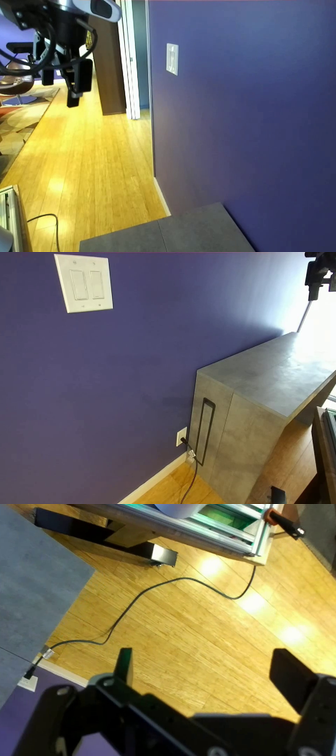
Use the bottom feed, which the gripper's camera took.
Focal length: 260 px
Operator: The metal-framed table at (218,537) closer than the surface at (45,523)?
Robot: yes
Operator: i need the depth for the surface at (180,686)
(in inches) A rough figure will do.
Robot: That's 69 in.
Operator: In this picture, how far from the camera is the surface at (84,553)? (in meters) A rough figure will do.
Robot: About 1.31 m from the camera.
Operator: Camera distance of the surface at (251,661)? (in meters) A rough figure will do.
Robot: Close to 1.95 m.
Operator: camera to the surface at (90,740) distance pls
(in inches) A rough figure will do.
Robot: The depth is 31 in.
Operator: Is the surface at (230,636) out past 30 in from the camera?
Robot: yes
